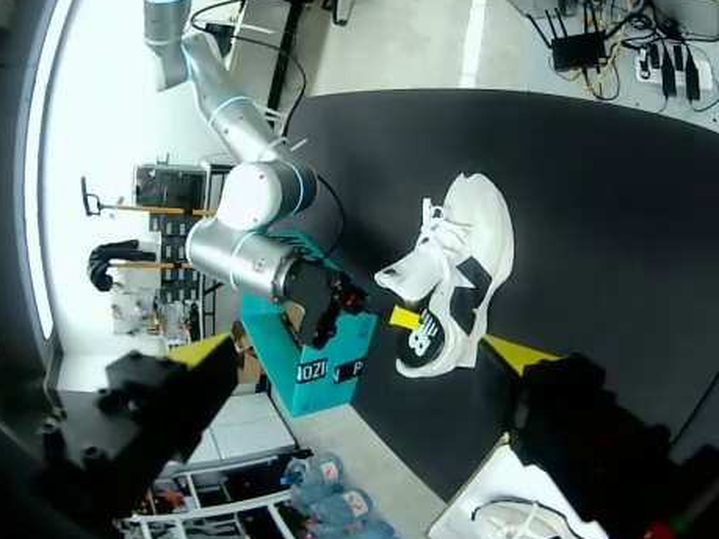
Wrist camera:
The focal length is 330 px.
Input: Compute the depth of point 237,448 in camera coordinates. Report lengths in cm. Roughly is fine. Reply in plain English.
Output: The camera sees point 237,448 at a depth of 261 centimeters.
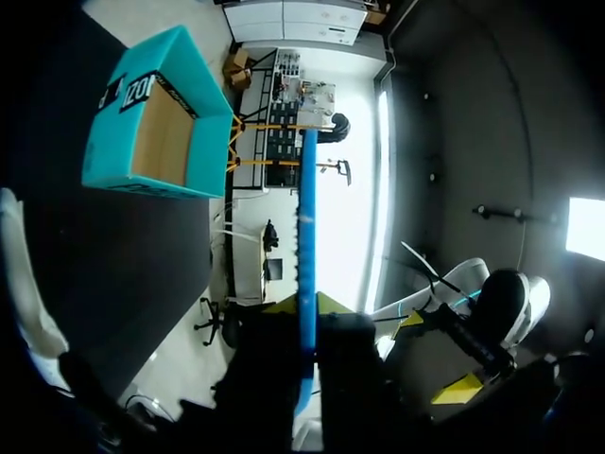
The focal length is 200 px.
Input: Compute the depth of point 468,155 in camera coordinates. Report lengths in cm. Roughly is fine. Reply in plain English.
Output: The camera sees point 468,155 at a depth of 193 centimeters.
